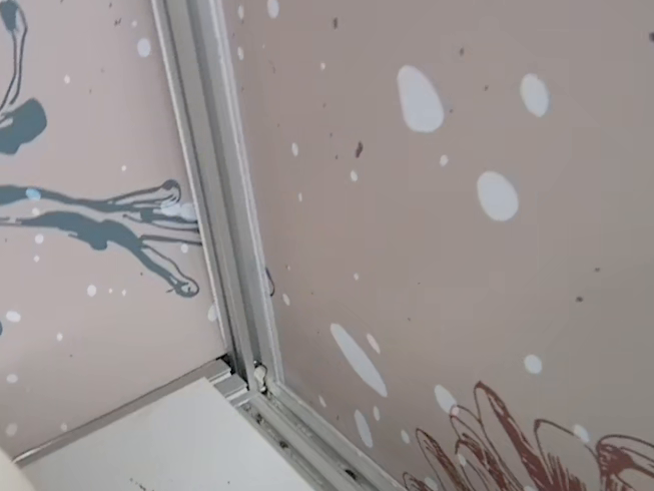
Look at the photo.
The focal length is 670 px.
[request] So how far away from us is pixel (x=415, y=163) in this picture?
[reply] about 38.0cm
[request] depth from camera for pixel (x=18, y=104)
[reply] about 49.5cm
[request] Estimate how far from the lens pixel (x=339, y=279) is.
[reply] about 48.6cm
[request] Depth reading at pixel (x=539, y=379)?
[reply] about 35.9cm
